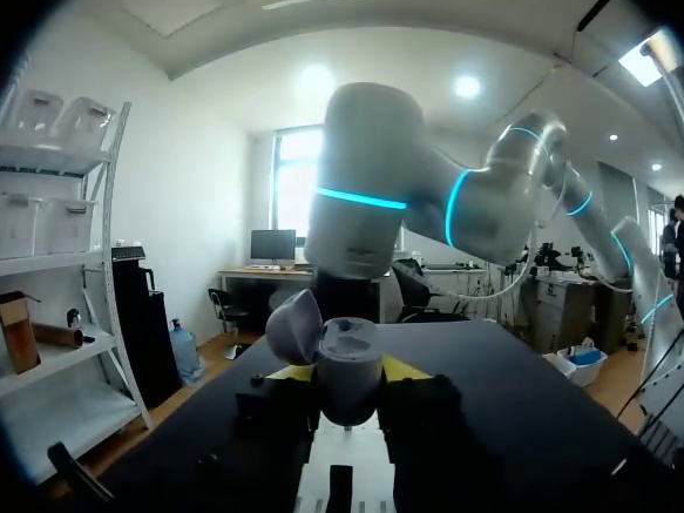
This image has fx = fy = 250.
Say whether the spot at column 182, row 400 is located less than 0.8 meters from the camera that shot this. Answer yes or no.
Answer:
no
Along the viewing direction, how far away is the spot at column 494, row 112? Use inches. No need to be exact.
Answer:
79 inches
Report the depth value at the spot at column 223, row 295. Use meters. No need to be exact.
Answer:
1.77 meters
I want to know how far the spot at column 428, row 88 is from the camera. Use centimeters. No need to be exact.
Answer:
188 centimeters
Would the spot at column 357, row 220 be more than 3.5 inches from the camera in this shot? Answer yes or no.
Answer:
yes
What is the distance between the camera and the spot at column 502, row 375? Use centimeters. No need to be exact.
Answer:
35 centimeters
